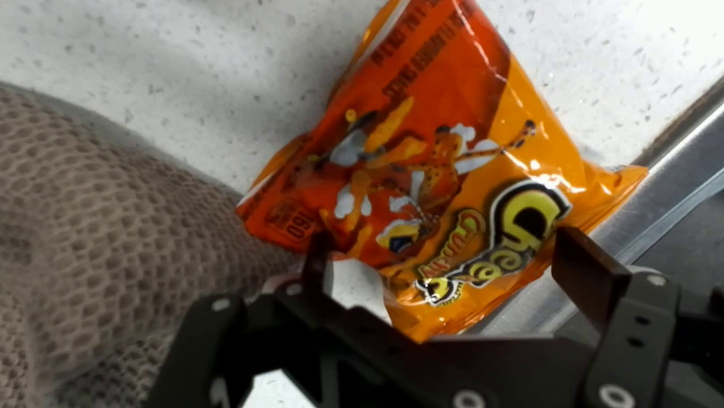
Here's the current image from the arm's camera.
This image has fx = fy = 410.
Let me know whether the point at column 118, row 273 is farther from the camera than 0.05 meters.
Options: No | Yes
Yes
